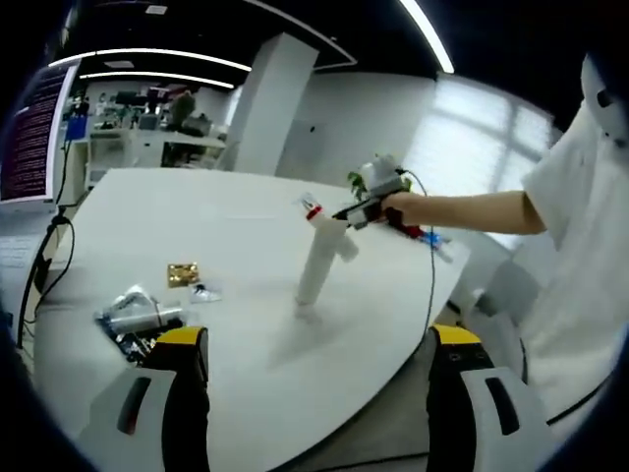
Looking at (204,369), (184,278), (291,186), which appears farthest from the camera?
(291,186)

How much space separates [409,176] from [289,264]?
2375 millimetres

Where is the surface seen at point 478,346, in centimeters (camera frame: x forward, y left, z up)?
(7.2, -8.1, -5.7)

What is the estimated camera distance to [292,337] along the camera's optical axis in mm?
313

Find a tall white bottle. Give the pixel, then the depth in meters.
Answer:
(320, 258), 0.314 meters

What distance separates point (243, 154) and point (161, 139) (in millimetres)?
1238

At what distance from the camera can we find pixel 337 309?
413 mm

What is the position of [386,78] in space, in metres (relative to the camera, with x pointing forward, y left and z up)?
(2.375, -1.024, 2.356)

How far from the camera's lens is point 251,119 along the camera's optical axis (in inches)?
96.89

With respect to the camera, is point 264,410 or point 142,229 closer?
point 264,410

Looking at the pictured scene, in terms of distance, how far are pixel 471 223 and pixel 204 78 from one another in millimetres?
6983

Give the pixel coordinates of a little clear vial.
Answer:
(204, 292)

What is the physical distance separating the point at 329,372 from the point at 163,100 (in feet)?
17.79

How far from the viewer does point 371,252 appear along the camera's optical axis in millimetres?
740

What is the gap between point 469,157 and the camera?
184.6 cm

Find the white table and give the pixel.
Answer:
(237,226)

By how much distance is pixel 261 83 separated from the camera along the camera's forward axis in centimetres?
222.1

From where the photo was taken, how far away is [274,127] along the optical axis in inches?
108.44

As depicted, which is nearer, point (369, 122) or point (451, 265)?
point (451, 265)

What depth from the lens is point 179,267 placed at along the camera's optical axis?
1.135 ft

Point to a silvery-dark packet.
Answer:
(137,320)
